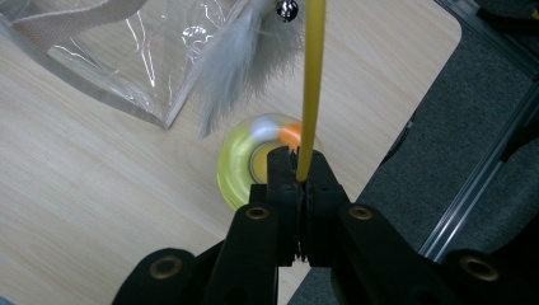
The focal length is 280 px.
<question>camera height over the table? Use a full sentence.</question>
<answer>The camera is 13.3 in above the table.</answer>
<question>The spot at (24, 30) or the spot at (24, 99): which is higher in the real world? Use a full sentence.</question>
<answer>Of the spot at (24, 30) and the spot at (24, 99), the spot at (24, 30) is higher.</answer>
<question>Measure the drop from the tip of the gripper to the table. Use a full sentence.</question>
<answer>To bring its tips level with the table, the hand must descend 9.0 in.</answer>
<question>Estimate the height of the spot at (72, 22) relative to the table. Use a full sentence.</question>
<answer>Measured up from the table, the spot at (72, 22) is at 6.2 in.</answer>
